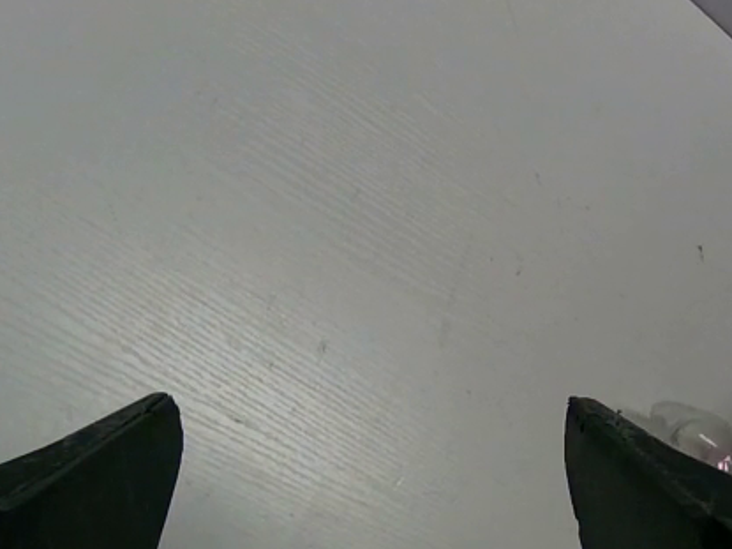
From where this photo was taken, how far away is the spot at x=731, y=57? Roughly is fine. 49 cm
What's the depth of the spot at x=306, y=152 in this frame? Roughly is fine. 35 cm
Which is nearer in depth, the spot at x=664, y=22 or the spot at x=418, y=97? the spot at x=418, y=97
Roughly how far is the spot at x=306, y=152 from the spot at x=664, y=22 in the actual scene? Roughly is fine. 28 cm
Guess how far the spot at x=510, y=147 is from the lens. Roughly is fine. 39 cm
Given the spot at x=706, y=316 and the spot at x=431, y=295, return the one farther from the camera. the spot at x=706, y=316
